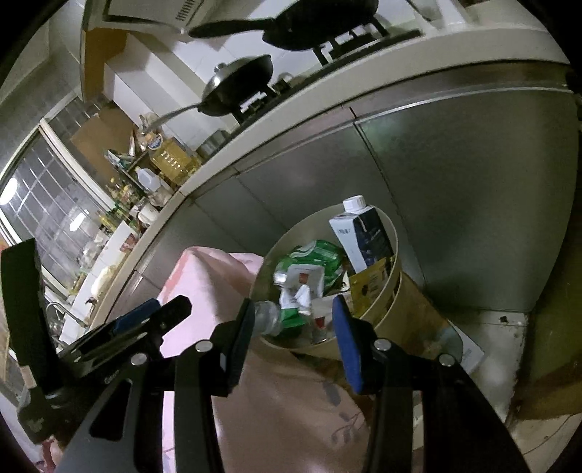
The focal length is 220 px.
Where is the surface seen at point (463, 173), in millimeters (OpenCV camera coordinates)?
(258, -114, 249)

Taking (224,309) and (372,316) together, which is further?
(224,309)

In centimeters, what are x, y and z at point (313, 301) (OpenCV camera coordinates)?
(2.1, 5.3, 22.1)

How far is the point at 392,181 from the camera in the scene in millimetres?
347

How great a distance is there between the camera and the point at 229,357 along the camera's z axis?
0.076 meters

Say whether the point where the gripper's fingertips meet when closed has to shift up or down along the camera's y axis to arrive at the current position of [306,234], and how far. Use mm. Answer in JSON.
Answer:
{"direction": "up", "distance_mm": 60}

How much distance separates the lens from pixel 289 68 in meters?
0.694

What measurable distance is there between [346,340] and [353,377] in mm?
21

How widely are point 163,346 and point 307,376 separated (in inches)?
10.53

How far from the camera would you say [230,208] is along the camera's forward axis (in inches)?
29.44

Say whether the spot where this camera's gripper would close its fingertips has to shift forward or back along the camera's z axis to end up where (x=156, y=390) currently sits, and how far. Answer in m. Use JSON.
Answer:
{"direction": "back", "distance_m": 0.069}

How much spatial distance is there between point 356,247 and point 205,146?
3.380 ft

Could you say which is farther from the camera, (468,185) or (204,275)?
(204,275)

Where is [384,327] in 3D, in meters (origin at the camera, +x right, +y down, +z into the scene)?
(0.102, 0.087, 0.223)

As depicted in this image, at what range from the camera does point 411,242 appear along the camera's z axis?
1.445 ft

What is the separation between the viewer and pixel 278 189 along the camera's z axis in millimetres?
529

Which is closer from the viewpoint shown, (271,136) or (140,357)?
(140,357)

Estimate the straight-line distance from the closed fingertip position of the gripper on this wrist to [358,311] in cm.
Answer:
12.0

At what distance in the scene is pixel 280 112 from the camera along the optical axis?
12.57 inches

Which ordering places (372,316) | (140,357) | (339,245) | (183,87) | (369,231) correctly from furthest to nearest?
(183,87), (339,245), (369,231), (372,316), (140,357)

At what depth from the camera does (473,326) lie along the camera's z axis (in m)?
0.509

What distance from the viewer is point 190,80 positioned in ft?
2.746

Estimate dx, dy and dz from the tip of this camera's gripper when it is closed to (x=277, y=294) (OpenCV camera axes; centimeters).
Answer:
(-2.4, 3.2, 20.4)

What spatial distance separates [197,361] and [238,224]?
2.588 ft

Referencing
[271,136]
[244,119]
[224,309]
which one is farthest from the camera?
[244,119]

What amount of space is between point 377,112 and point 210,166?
1.510ft

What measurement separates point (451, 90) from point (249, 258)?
0.559m
